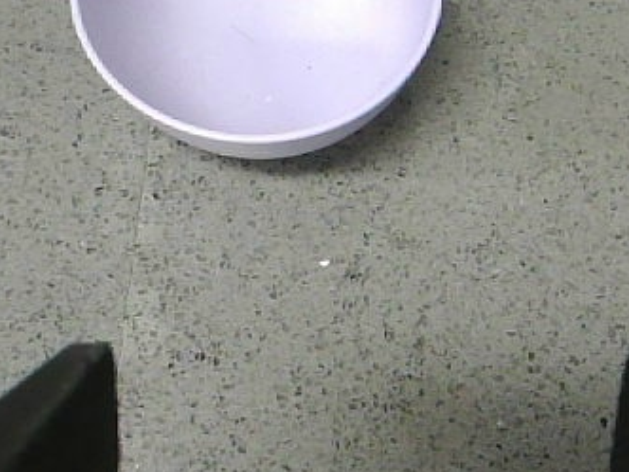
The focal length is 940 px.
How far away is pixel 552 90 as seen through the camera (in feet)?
1.262

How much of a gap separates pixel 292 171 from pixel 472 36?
0.324 ft

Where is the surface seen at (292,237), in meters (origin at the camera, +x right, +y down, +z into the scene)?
(-0.008, 0.001, 0.363)

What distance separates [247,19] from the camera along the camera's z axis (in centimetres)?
38.7

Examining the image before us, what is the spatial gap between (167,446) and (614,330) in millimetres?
167

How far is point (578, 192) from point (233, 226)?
13.7 centimetres

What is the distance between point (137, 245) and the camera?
1.195 ft

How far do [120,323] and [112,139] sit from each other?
0.076m

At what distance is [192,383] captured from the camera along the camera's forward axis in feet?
1.132

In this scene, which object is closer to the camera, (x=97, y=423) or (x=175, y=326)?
(x=97, y=423)

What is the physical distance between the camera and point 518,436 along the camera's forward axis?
0.335 m

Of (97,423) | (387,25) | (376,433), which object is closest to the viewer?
(97,423)

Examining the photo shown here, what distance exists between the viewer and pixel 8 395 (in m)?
0.103

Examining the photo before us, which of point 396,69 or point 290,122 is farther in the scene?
point 290,122

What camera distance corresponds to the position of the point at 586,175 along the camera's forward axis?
1.216 ft

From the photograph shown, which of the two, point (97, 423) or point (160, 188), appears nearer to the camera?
point (97, 423)

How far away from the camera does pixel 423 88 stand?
1.264 ft

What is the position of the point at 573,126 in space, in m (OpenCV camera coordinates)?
(0.106, -0.045, 0.379)

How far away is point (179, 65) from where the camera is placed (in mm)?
371

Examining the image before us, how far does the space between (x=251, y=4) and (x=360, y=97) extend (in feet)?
0.223

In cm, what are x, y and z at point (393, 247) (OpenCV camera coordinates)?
(3.0, 0.4, 36.1)

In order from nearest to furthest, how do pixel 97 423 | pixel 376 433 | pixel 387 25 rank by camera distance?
pixel 97 423, pixel 376 433, pixel 387 25

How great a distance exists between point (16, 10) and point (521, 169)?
0.732 ft
